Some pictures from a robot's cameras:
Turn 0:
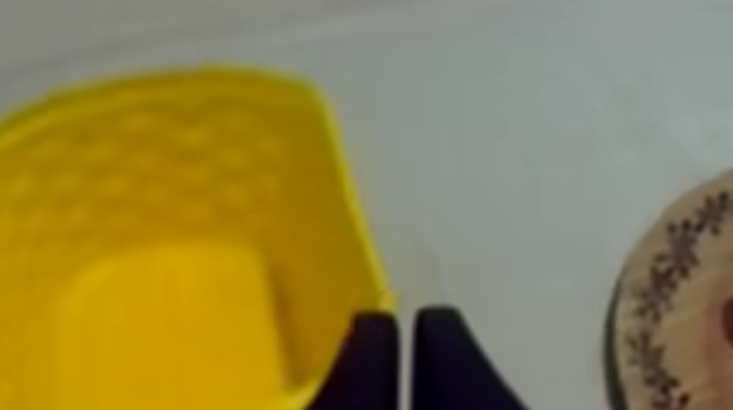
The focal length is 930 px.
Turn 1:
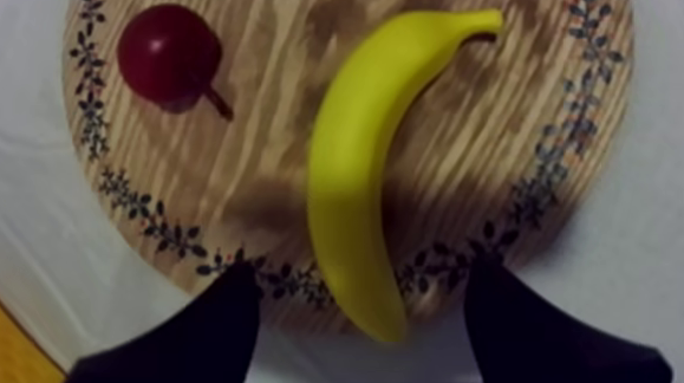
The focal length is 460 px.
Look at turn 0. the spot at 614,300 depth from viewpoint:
50.0 cm
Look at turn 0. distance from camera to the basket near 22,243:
46.7 cm
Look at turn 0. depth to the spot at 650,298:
48.2 cm
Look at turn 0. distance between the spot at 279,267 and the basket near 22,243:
14.1 cm
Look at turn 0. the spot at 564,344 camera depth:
48.3 cm
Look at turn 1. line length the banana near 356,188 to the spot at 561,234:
10.9 cm
